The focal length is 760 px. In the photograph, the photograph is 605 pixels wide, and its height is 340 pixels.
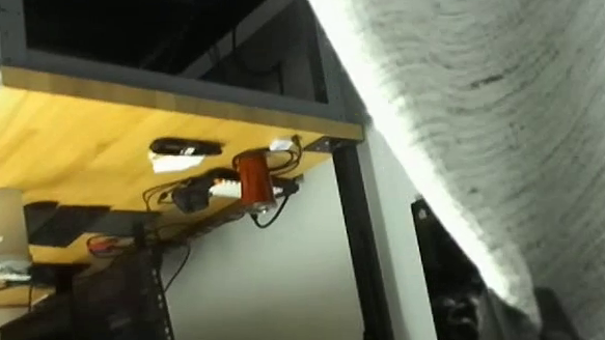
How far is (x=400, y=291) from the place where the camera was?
6.832ft

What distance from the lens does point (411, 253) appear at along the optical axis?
2.071m

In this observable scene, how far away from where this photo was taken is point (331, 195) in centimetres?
222.8

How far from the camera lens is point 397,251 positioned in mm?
2101

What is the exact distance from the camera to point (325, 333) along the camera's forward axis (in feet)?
7.193

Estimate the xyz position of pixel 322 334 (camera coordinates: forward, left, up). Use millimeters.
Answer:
(2203, -58, -483)

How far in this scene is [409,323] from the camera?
205.3cm

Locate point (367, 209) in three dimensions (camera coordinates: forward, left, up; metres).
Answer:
(2.173, -0.188, -0.115)

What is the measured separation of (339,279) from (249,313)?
0.385 meters

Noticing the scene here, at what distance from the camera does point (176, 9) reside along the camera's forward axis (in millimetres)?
1904

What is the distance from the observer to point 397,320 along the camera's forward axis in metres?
2.083

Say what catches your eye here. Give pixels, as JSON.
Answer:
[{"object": "wooden table", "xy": [60, 133]}]

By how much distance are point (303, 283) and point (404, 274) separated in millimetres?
338
